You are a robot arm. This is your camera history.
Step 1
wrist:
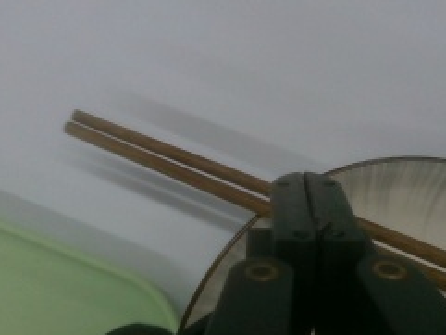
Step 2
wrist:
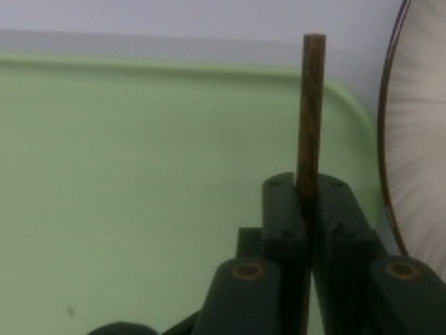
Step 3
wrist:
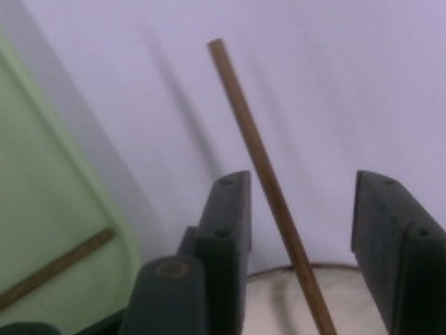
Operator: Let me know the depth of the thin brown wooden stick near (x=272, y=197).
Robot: 14.7 cm
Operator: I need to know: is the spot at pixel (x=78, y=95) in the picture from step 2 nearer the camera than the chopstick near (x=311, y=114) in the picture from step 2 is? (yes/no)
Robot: no
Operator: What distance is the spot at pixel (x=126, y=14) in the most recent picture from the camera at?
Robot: 13.8 cm
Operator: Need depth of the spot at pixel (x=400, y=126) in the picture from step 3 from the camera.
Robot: 16.8 cm
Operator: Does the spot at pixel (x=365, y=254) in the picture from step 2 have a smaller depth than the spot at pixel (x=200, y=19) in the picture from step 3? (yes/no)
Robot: yes
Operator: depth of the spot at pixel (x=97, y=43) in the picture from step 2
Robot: 16.2 cm
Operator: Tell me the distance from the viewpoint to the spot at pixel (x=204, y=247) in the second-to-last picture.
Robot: 16.8 cm
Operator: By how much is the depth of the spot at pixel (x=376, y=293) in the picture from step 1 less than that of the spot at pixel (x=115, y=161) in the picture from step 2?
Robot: 10.9 cm
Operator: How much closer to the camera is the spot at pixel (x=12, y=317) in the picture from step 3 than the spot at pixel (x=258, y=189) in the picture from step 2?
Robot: 3.1 cm
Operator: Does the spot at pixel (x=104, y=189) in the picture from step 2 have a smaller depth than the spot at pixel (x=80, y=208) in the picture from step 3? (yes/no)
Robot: no
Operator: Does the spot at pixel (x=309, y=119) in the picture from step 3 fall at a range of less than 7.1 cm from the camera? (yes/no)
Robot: no
